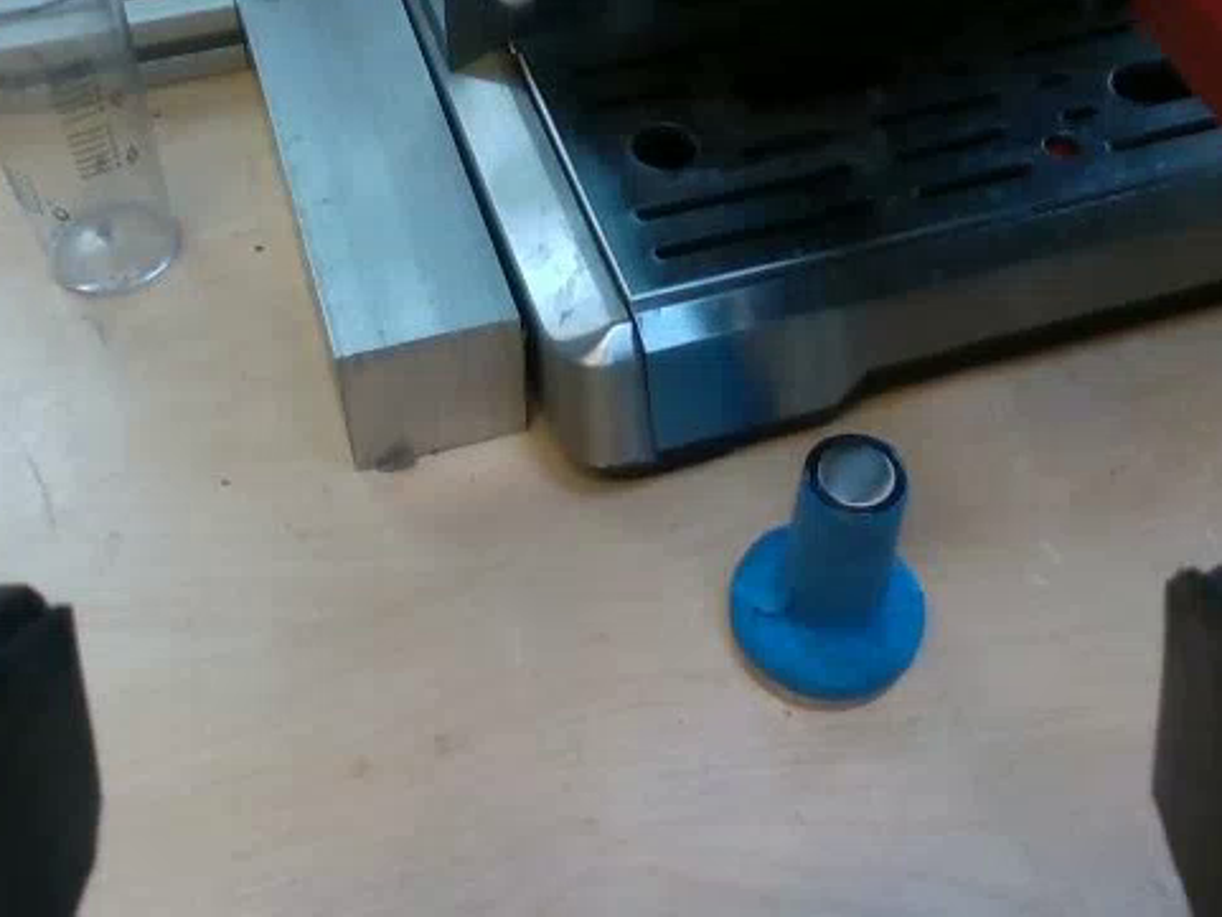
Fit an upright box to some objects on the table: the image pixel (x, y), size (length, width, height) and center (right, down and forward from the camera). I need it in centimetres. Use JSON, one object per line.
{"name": "blue plastic tamper", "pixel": [824, 605], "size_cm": [4.9, 3.6, 6.9], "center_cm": [5.5, 3.0, 38.4]}

